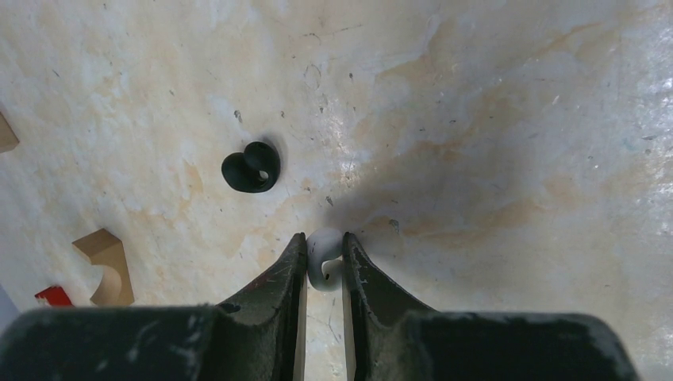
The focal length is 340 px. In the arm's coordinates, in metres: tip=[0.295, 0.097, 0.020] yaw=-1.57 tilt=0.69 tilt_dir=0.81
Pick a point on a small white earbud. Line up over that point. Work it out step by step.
Small white earbud: at (321, 250)
Where the gripper would land: (327, 240)
Offset right in the picture ≈ 0.003 m
Offset up in the picture ≈ 0.001 m
Picture right, in the arm's axes = (cos(yaw), sin(yaw)) = (cos(-1.57), sin(-1.57)) = (0.001, -1.000)
Picture up, in the arm's axes = (-sin(yaw), cos(yaw)) = (1.000, 0.001)
Move = offset right * picture right + offset up * picture up = 0.003 * (0.001, -1.000) + 0.001 * (1.000, 0.001) = (0.001, -0.003) m
New position = tip + move = (0.295, 0.097) + (0.001, -0.003) = (0.296, 0.094) m
Distance to move = sqrt(0.001^2 + (-0.003)^2) = 0.003 m
Lined up before the move (within 0.02 m)? 0.003 < 0.02, so yes
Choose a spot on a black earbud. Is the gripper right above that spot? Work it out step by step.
Black earbud: at (250, 167)
Where the gripper would land: (327, 240)
Offset right in the picture ≈ -0.038 m
Offset up in the picture ≈ 0.027 m
Picture right, in the arm's axes = (cos(yaw), sin(yaw)) = (cos(-1.57), sin(-1.57)) = (0.001, -1.000)
Picture up, in the arm's axes = (-sin(yaw), cos(yaw)) = (1.000, 0.001)
Move = offset right * picture right + offset up * picture up = -0.038 * (0.001, -1.000) + 0.027 * (1.000, 0.001) = (0.027, 0.038) m
New position = tip + move = (0.295, 0.097) + (0.027, 0.038) = (0.322, 0.135) m
Distance to move = sqrt(0.027^2 + 0.038^2) = 0.047 m
Lined up (within 0.02 m)? 0.047 >= 0.02, so no
